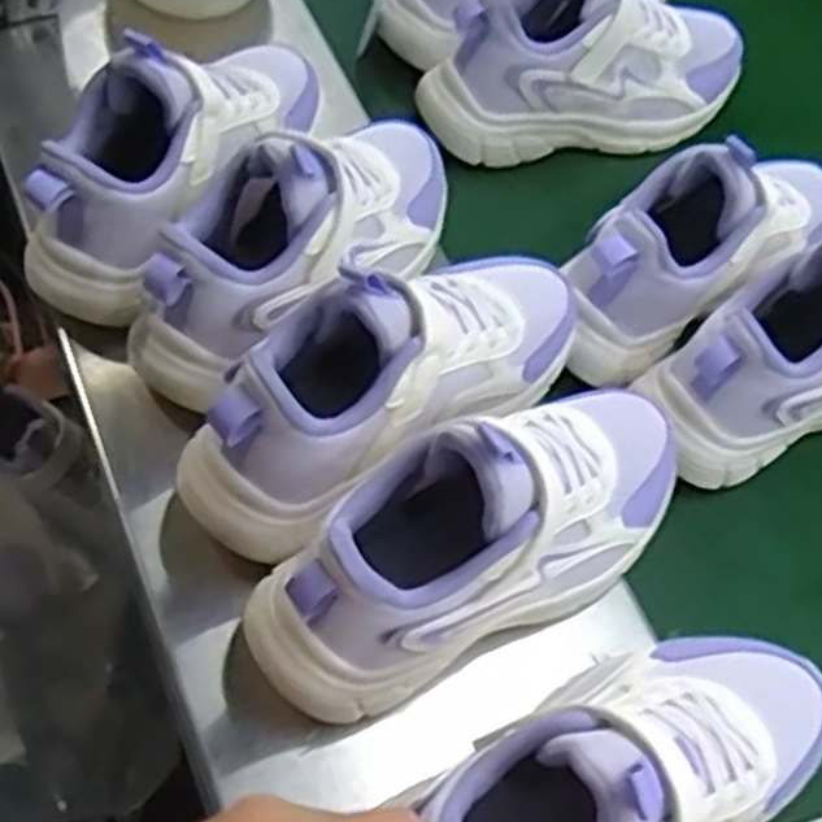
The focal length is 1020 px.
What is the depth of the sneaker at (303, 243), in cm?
53.2
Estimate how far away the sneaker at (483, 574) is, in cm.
46.3
